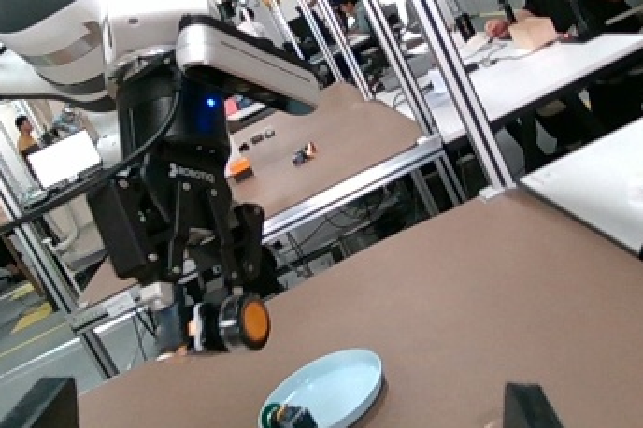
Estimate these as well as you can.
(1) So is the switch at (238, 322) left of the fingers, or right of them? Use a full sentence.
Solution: To grasp the switch at (238, 322), the jaws have to slide left.
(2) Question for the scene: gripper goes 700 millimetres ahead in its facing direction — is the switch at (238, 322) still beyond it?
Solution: no
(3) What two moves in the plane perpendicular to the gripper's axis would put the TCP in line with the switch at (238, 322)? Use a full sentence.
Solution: The in-plane displacement from the gripper axis to the switch at (238, 322) amounts to 59 millimetres left and 108 millimetres down.
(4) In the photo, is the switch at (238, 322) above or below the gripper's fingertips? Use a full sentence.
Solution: The switch at (238, 322) appears above the gripper's fingertips in the photo.
